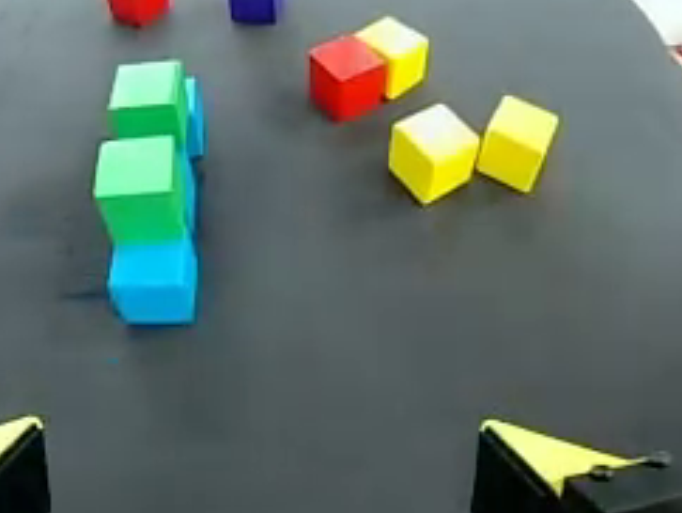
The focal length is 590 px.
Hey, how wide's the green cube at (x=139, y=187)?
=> 3.4 centimeters
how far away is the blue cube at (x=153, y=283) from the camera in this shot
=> 22.7 centimeters
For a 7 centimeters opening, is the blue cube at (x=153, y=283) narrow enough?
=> Yes
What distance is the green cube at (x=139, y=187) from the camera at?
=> 21.8 centimeters
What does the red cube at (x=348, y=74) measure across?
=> 3.9 centimeters
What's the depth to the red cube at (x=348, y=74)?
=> 29.8 centimeters
